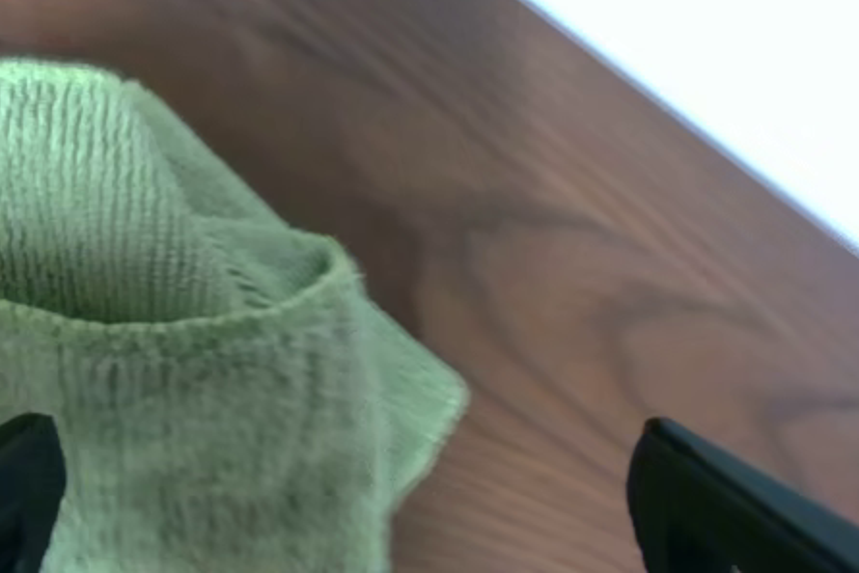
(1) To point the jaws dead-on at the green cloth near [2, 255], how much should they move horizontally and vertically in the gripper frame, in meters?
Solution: Left by 0.053 m, then up by 0.024 m.
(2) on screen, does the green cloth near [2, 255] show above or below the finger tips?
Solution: Above.
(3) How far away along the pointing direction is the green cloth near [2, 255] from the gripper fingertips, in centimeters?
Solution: Approx. 1.7 cm.
